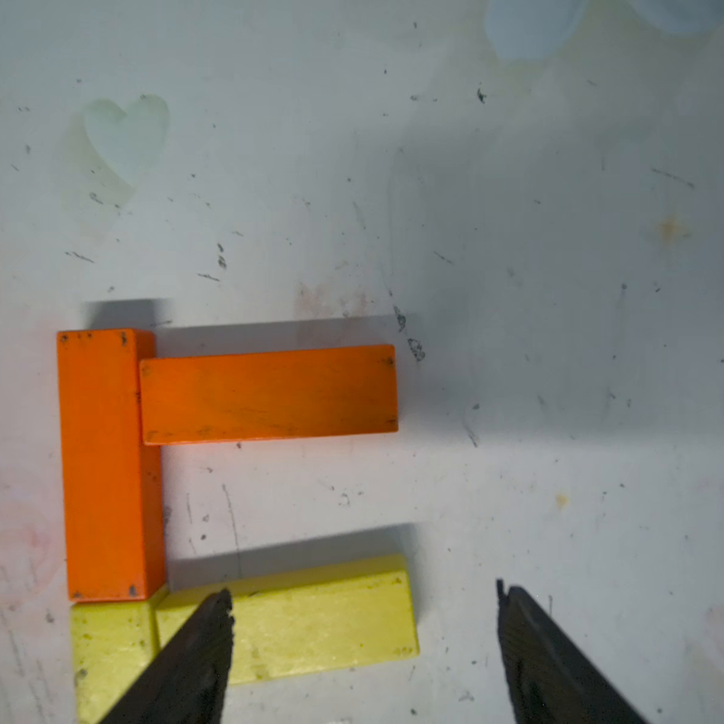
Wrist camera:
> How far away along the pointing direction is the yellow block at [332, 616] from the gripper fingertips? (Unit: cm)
2.9 cm
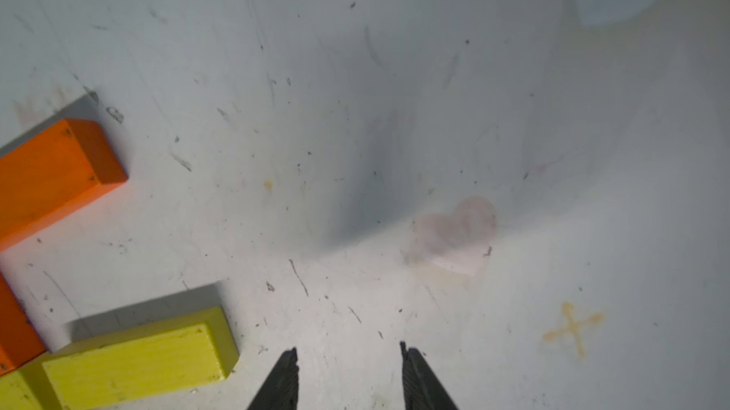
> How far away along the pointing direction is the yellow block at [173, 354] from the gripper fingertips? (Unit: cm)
2.1 cm
